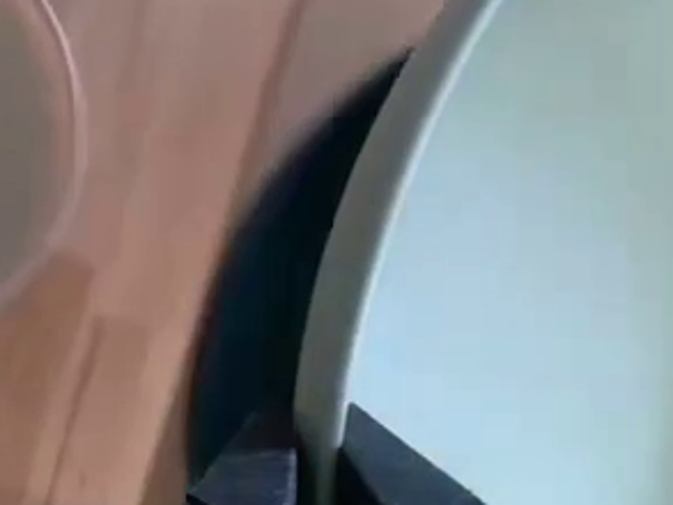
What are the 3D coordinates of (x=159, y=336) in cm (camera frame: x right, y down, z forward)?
(-8.0, 3.8, 32.9)

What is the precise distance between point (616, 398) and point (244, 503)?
0.13 metres

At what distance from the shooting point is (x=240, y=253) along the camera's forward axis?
345mm

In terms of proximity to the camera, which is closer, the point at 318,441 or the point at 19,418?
the point at 318,441

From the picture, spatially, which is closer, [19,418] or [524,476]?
[524,476]

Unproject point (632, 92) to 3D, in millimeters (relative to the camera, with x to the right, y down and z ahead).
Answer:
(57, -31, 158)

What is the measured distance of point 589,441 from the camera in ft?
0.56

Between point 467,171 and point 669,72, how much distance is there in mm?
59

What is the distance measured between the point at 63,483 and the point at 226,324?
0.10 metres

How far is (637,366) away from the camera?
0.581ft

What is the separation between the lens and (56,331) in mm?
310

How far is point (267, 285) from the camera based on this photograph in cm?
35.1

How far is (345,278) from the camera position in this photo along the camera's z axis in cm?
9.7

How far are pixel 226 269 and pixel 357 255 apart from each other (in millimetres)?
252

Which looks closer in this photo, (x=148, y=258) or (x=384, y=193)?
(x=384, y=193)

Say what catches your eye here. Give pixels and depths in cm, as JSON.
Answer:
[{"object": "pale green plate", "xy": [637, 290], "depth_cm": 17.3}, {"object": "dark plate", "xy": [258, 322], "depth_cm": 34.8}]

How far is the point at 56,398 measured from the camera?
30.9 cm

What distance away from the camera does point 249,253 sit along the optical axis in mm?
347
